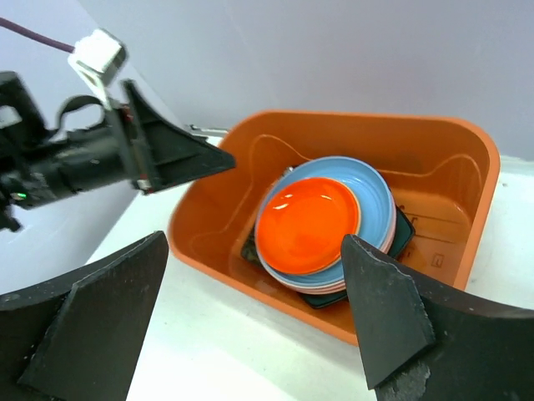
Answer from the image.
i need the depth for the blue plate @ (355, 173)
No need to be exact. Spell it out.
=> Four hundred sixty-eight millimetres.
quick check: the blue plate @ (355, 173) left or right of the tool tip
=> Right.
